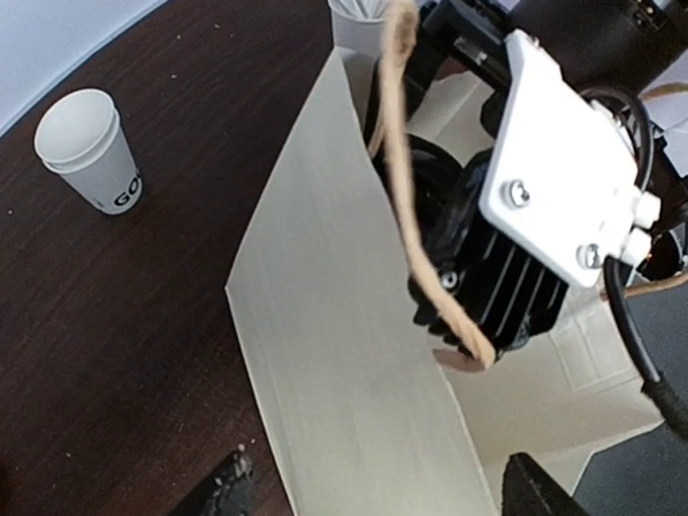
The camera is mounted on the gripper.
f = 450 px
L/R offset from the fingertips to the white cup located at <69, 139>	left by 0.31m
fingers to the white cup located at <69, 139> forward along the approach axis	0.31m
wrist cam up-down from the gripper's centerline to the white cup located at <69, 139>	up by 0.03m
